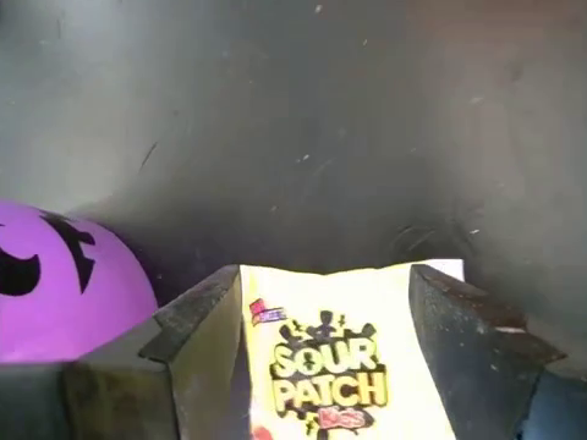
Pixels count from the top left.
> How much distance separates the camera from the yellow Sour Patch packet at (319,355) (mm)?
It's 121 mm away.
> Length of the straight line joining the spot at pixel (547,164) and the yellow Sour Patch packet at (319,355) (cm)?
That's roughly 9.0 cm.
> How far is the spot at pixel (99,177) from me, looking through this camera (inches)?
Somewhere near 6.5 in.
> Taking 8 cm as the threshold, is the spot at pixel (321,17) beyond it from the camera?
yes
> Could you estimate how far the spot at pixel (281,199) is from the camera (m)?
Looks like 0.143 m.
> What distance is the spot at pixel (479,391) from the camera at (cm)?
That's 7.5 cm.
